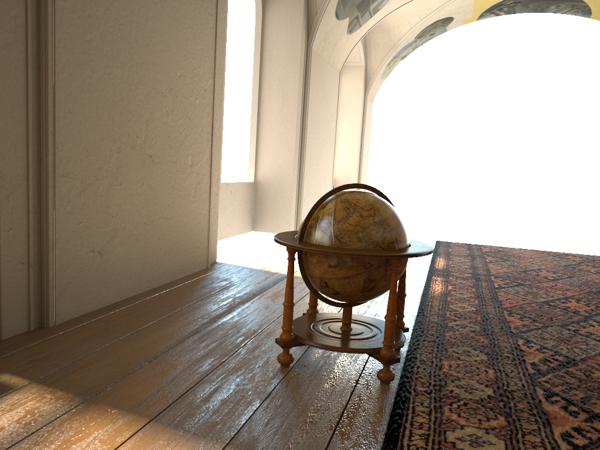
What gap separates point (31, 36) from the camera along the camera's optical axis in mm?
4230

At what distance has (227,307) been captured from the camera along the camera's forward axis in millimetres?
5564

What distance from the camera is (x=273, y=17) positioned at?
445 inches

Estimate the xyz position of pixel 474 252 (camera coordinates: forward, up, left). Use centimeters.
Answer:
(1054, -35, -355)

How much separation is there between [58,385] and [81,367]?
32 centimetres

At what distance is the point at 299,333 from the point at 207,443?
138 cm

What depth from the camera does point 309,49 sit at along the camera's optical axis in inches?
455

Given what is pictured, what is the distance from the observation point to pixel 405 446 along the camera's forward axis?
115 inches

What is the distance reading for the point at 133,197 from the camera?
5656 millimetres

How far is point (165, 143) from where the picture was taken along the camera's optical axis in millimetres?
6168

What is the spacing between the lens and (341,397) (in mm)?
3554

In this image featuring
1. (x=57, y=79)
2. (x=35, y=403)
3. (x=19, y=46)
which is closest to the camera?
(x=35, y=403)

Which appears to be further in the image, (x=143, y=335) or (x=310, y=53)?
(x=310, y=53)

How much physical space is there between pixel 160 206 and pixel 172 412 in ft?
11.3

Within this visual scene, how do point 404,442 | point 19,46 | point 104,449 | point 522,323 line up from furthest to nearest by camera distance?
point 522,323
point 19,46
point 404,442
point 104,449

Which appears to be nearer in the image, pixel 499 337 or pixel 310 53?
pixel 499 337

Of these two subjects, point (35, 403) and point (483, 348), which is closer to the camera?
point (35, 403)

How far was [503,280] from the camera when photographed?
7.81 m

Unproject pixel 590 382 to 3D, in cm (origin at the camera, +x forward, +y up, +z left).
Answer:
(402, -114, -225)

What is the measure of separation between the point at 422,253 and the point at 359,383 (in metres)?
1.06

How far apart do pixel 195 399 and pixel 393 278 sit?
1.59m

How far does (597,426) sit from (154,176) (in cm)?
487

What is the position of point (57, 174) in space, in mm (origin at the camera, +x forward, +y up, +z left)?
(4512, 525, 2109)
